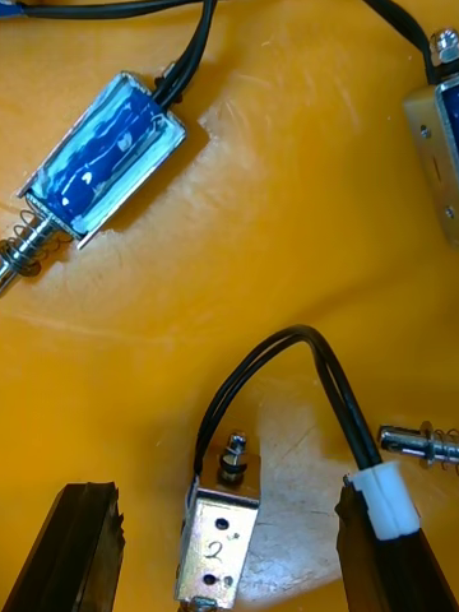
- Please tell me the depth of pixel (x=161, y=413) as seen from the camera. (Unit: cm)
- About 11.8 centimetres
- Camera-to-pixel (x=17, y=10) range, in cm?
- About 8.6 centimetres
- Quick check: how far is pixel (x=311, y=86) from pixel (x=17, y=10), in cm?
- About 5.6 centimetres
- What's the range from the camera to pixel (x=77, y=35), in cm?
- About 9.4 centimetres
- Camera-to-pixel (x=207, y=176) range, in cm?
- About 10.0 centimetres
